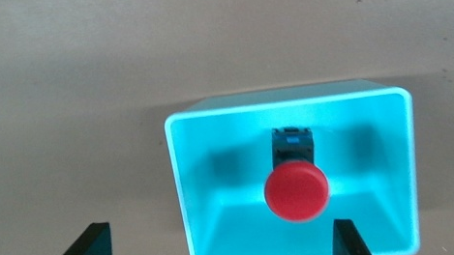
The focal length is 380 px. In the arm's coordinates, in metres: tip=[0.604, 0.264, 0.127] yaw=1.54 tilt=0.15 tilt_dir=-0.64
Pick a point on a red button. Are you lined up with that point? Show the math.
Red button: pixel (296, 190)
Spot straight below the gripper: (249, 132)
Error right in the image ~ 0.033 m
Error up in the image ~ -0.009 m
Image right, in the arm's axes = (cos(yaw), sin(yaw)) = (cos(1.54), sin(1.54)) = (0.031, 1.000)
Image up, in the arm's axes = (-sin(yaw), cos(yaw)) = (-1.000, 0.031)
Move = error right * image right + error up * image up = 0.033 * (0.031, 1.000) + (-0.009) * (-1.000, 0.031) = (0.010, 0.033) m
Target = tip + move = (0.604, 0.264) + (0.010, 0.033) = (0.614, 0.297) m
Distance to move = sqrt(0.010**2 + 0.033**2) = 0.034 m
Lined up (within 0.02 m)? 0.034 >= 0.02, so no
